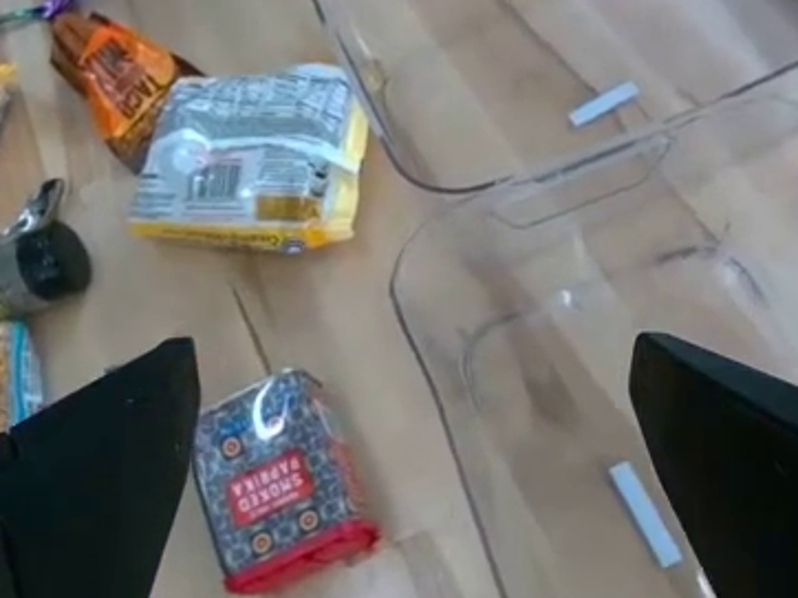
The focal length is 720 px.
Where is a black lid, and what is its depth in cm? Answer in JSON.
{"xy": [51, 257], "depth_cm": 40.6}
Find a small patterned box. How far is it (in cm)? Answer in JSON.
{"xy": [276, 482], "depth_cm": 31.4}
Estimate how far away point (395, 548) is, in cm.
33.1
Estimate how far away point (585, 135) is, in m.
0.389
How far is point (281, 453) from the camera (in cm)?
31.8
